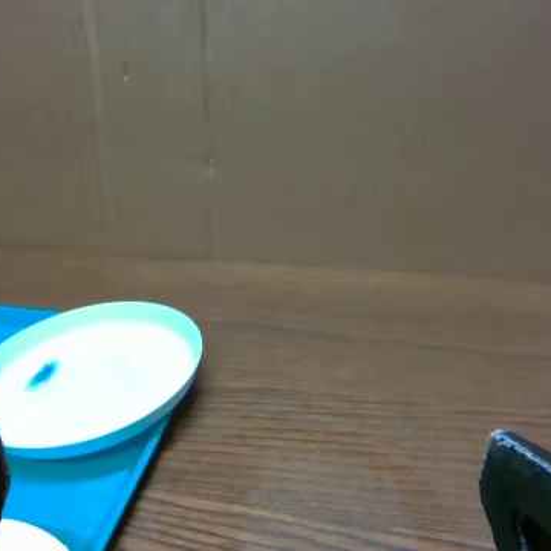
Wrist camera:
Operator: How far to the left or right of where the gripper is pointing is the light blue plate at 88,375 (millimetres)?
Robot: 130 mm left, more or less.
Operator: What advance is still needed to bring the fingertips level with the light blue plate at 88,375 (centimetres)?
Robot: Roughly 26.9 cm.
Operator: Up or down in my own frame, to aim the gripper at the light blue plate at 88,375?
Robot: It's down.
